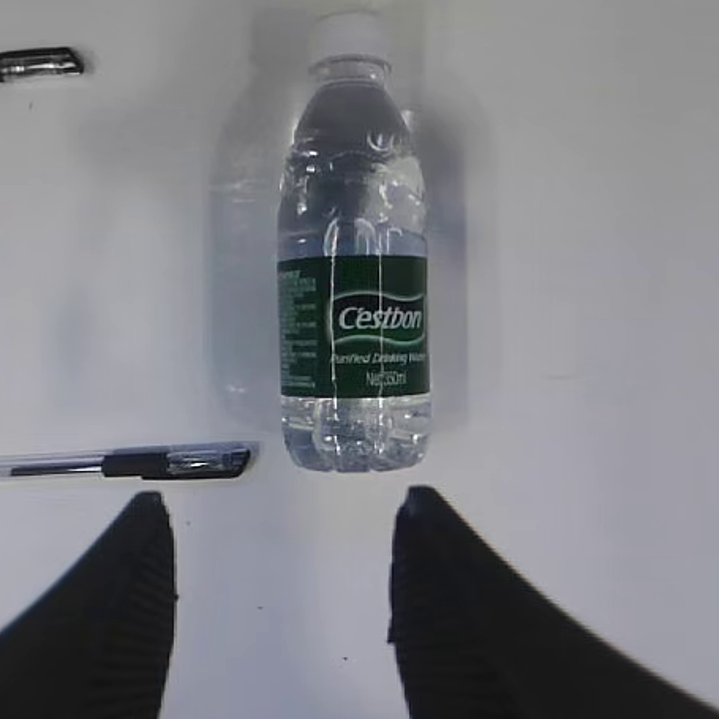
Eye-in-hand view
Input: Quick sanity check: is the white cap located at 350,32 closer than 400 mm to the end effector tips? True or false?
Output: true
